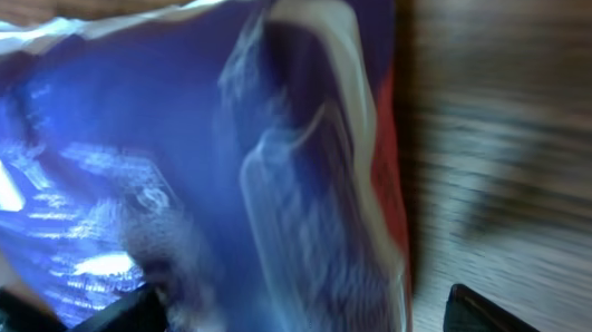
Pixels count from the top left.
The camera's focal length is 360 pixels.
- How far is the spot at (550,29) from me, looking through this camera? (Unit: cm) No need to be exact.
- Looks like 7 cm.
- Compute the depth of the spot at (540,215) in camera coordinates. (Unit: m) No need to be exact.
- 0.09 m from the camera.
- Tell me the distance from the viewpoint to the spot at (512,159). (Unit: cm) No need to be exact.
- Maybe 9 cm.
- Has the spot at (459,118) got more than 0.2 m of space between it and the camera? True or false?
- false
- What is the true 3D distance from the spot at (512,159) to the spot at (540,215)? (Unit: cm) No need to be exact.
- The distance is about 2 cm.
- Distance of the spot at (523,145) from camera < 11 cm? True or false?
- true
